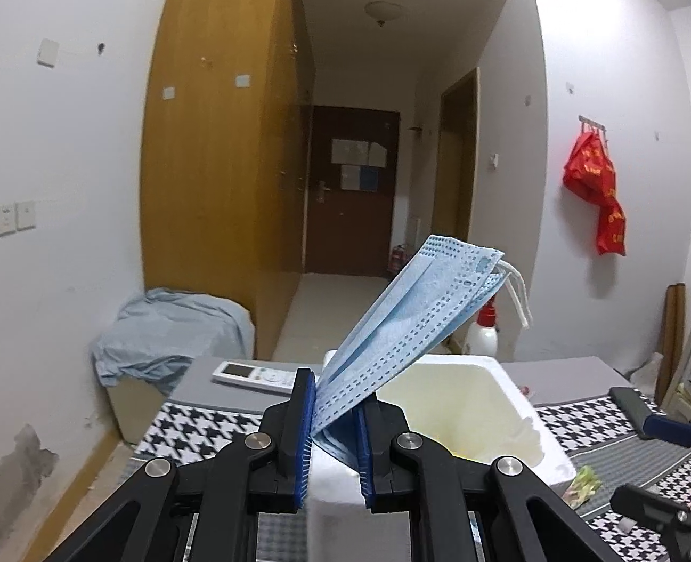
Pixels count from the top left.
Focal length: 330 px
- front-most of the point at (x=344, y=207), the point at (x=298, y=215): the point at (x=298, y=215)
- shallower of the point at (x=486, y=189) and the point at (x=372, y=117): the point at (x=486, y=189)
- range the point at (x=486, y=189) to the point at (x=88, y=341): 2.22 m
